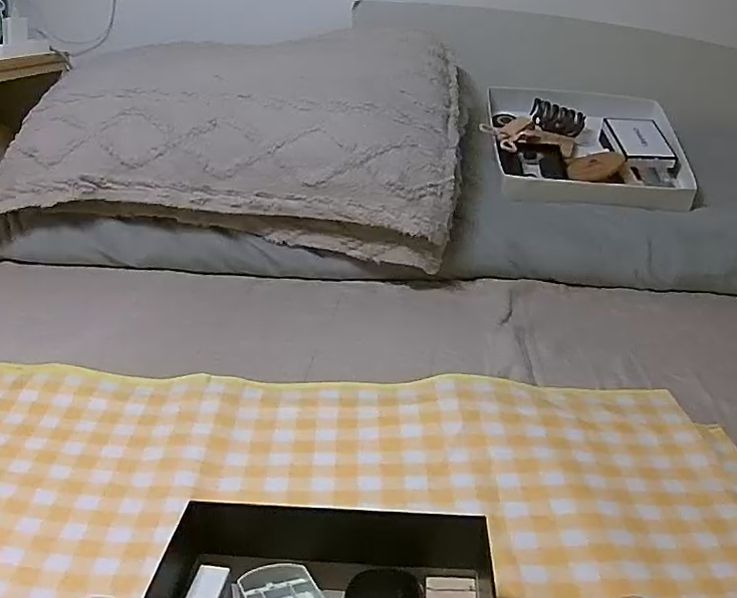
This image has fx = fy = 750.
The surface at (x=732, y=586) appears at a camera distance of 48.7 centimetres.
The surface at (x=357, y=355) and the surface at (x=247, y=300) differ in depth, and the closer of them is the surface at (x=357, y=355).
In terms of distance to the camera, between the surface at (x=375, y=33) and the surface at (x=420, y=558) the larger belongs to the surface at (x=375, y=33).
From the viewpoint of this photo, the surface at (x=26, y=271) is 106.6 centimetres away.
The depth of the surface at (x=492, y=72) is 133.1 centimetres.
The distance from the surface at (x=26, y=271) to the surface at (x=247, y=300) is 36.1 centimetres.
